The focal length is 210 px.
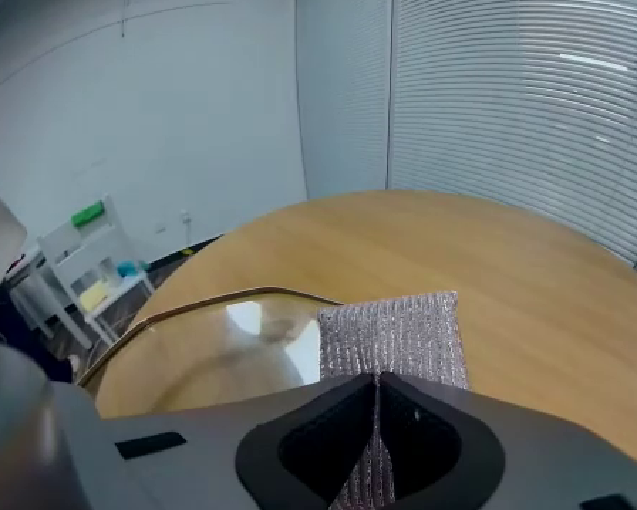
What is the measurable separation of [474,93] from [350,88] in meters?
0.738

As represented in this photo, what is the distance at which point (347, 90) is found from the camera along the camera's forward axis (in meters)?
1.060

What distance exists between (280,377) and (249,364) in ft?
0.121

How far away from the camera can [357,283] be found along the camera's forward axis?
279mm

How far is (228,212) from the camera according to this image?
1.961 meters

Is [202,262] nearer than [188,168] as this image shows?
Yes

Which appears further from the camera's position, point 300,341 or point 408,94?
point 408,94

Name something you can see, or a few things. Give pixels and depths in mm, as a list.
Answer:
- lid (218, 335): 235 mm
- cloth (394, 344): 110 mm

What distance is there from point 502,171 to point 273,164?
1.752m

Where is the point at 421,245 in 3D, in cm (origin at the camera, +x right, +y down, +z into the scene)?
(17.6, -1.9, 34.2)

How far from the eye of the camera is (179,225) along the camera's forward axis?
6.061 feet

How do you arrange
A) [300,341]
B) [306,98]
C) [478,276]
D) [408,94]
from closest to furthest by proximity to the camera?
[300,341]
[478,276]
[408,94]
[306,98]

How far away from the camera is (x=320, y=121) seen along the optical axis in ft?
4.643

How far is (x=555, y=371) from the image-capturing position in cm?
11.0

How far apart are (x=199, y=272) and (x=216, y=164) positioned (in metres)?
1.723

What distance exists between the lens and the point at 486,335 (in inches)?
6.70

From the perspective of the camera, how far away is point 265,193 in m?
1.986

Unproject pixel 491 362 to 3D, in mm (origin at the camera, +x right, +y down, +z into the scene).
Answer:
(159, 104, 145)
